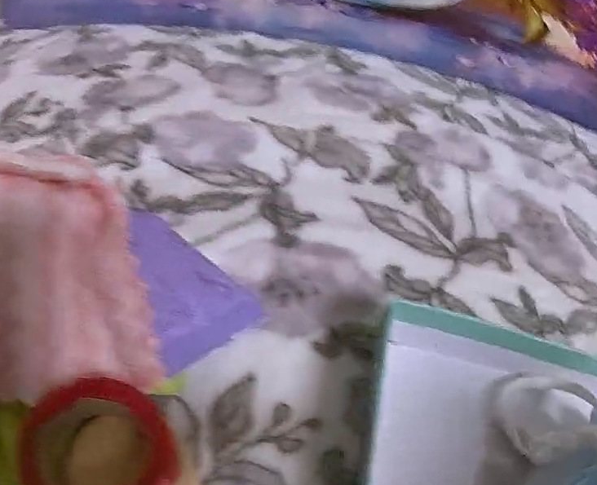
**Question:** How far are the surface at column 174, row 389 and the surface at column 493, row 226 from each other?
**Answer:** 210 mm

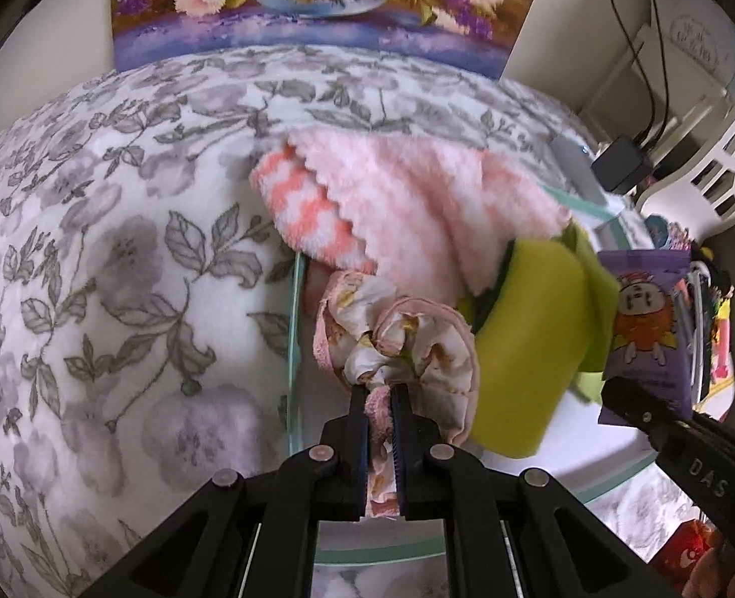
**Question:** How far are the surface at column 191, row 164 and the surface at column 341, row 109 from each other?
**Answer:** 143 mm

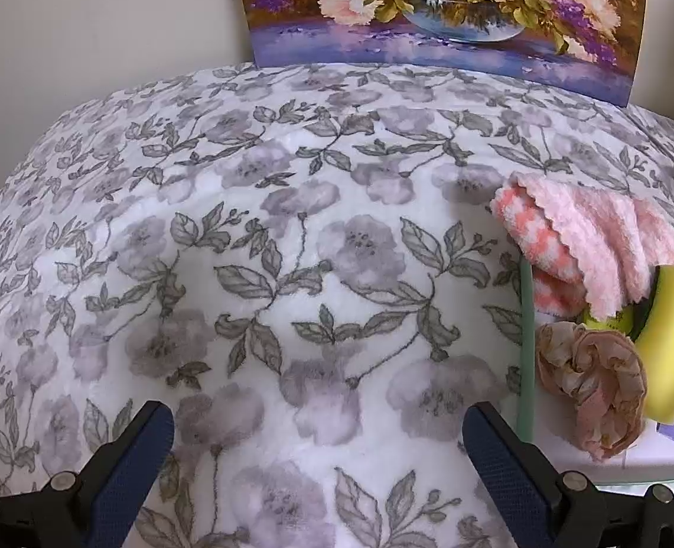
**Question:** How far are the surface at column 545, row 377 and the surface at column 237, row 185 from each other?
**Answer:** 316 mm

